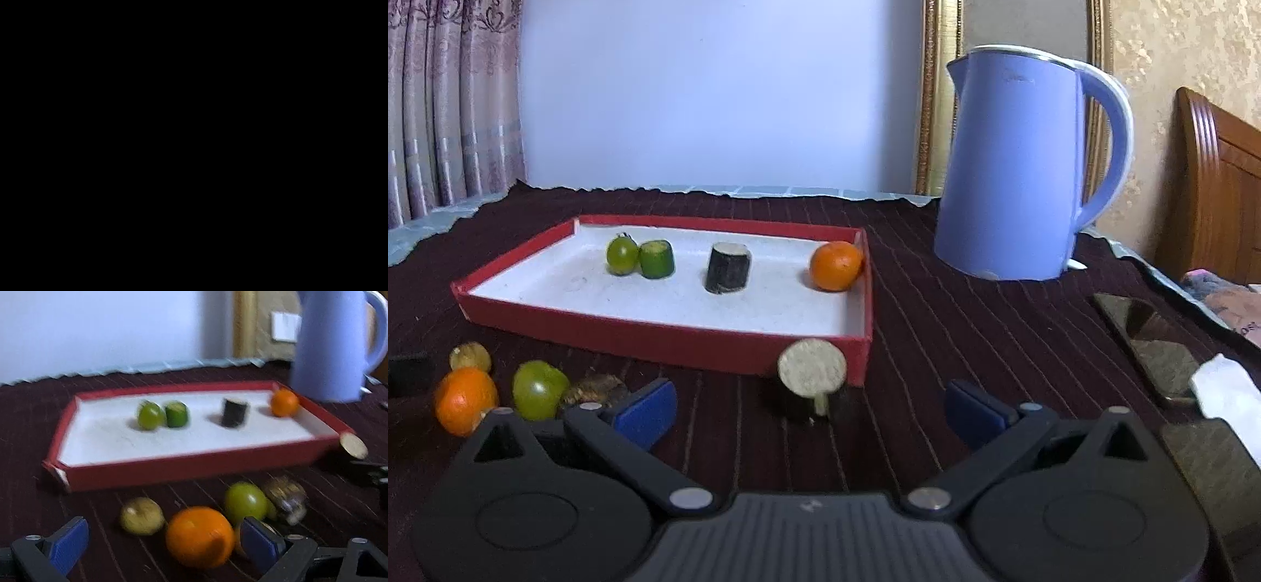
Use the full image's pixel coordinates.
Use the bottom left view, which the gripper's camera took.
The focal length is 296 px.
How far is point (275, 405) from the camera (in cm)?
39.0
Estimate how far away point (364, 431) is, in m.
0.360
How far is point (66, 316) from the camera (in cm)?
85.6
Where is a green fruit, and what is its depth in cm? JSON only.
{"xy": [245, 502], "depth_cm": 20.9}
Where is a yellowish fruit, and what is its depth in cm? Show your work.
Position in the image: (141, 515)
Endpoints: (121, 527), (160, 508)
Span in the image = √((160 - 121)² + (527 - 508)²) = 43 px
Physical span ≈ 3.2 cm
Depth = focal length · physical span / span in the image = 296 · 3.2 / 43 = 22.0 cm
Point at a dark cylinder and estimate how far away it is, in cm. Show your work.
Position in the image: (234, 413)
Endpoints: (232, 428), (237, 400)
Span in the image = √((237 - 232)² + (428 - 400)²) = 28 px
Physical span ≈ 3.6 cm
Depth = focal length · physical span / span in the image = 296 · 3.6 / 28 = 38.1 cm
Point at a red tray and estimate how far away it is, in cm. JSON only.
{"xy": [191, 462], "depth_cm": 26.0}
